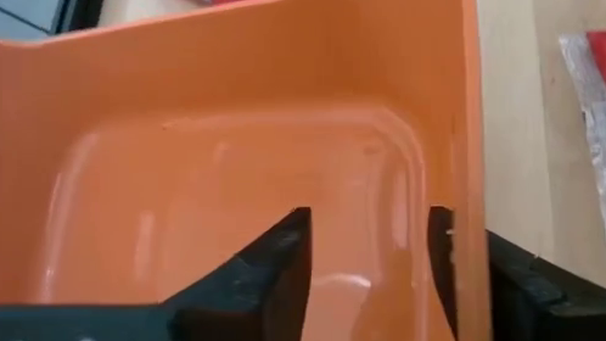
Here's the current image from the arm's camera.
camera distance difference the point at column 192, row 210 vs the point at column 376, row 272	3.8 cm
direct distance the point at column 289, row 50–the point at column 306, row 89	2.5 cm
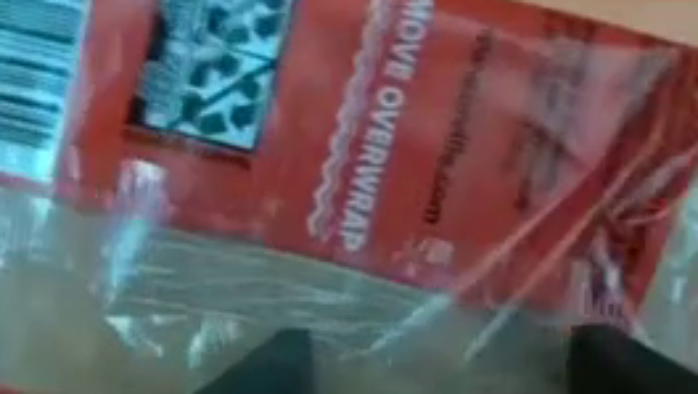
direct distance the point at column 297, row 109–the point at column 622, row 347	5.0 cm
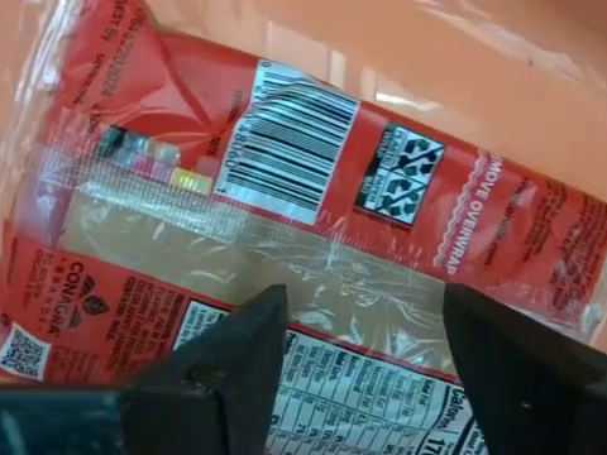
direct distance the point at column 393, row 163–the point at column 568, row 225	5.3 cm
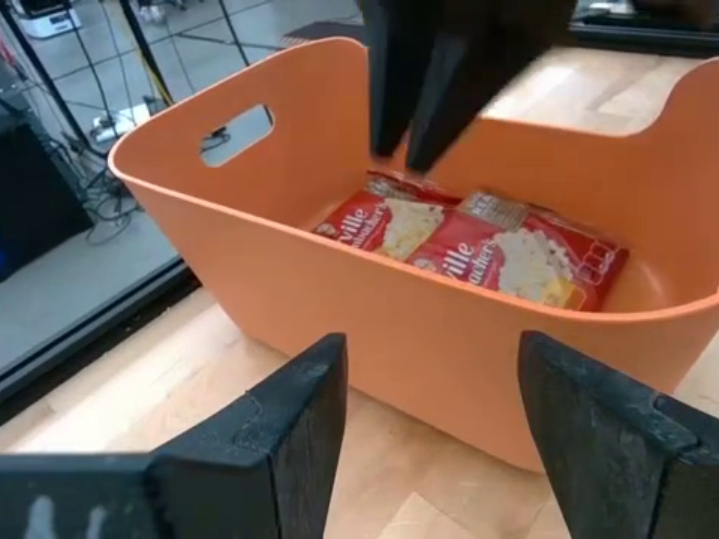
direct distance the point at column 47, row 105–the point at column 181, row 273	287.8 cm
